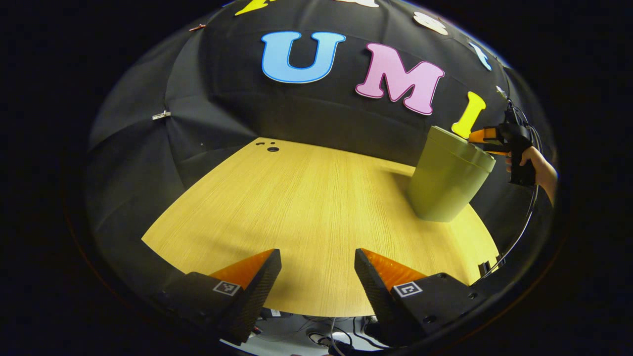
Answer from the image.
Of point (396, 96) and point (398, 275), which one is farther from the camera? point (396, 96)
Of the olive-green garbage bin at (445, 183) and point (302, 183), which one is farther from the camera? point (302, 183)
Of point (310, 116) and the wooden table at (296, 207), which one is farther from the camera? point (310, 116)
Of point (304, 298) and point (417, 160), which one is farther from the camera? point (417, 160)
